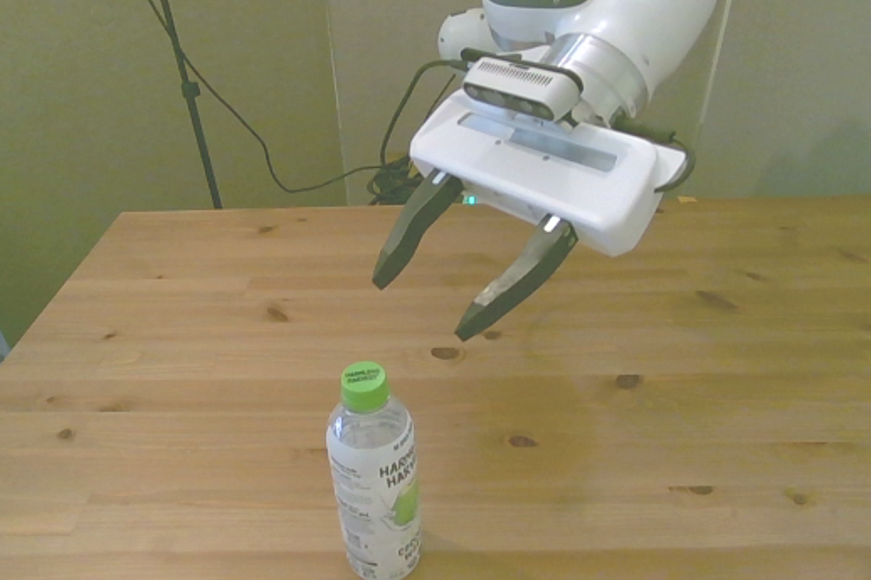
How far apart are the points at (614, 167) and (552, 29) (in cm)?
14.1
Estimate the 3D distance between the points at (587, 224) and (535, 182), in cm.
5.4
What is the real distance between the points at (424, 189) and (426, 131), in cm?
5.4
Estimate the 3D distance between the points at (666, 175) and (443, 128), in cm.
17.9
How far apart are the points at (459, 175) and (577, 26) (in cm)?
13.9
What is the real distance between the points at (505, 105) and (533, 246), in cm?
12.7
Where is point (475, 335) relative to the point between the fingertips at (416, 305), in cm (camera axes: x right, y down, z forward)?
3.9, 1.8, -2.5
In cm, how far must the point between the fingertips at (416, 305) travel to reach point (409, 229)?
6.1
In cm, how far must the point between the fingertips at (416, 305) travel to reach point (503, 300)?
6.4
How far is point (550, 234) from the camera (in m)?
0.426
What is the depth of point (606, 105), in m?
0.454
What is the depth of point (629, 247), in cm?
41.9
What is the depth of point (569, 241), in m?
0.434
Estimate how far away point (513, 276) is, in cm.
42.4
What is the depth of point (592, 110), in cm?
45.0
